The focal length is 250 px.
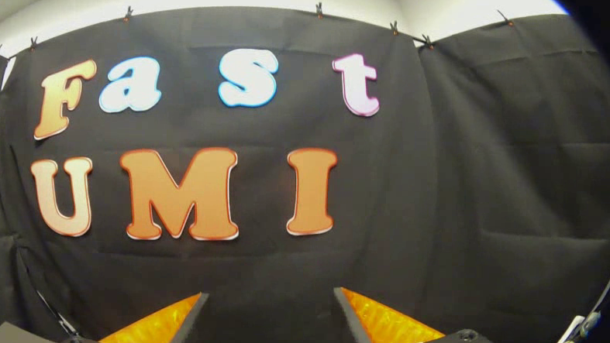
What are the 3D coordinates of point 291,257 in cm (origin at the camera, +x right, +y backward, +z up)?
(-4.2, -79.5, -33.1)

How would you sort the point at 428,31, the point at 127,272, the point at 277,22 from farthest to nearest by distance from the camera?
the point at 428,31, the point at 277,22, the point at 127,272

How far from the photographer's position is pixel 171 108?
689mm

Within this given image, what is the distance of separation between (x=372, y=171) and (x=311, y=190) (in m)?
0.26

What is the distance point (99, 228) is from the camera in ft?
1.91

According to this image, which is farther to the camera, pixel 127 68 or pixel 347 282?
pixel 347 282

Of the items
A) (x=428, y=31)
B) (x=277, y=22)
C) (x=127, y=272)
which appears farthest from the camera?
(x=428, y=31)

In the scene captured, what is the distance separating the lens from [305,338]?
0.80 m

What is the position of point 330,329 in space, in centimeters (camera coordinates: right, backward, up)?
(13.4, -84.2, -75.2)

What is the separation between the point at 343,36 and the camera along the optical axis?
92.6 centimetres

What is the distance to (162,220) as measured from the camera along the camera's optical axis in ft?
2.15

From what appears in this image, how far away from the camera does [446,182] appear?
3.086 feet

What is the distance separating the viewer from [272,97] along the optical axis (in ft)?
2.62

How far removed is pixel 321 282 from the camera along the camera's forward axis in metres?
0.83

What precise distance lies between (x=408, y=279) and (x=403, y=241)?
8.17 inches

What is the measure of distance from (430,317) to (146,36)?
180.6cm

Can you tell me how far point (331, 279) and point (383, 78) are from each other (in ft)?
3.14

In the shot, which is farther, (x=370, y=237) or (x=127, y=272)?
(x=370, y=237)

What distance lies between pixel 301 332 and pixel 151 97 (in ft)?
3.77

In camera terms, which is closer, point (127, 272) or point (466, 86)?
point (127, 272)

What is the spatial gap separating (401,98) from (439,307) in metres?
1.08

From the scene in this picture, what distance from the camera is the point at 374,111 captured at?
93.8 cm

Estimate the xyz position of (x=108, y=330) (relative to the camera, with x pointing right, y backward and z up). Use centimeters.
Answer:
(-80.6, -57.3, -76.5)
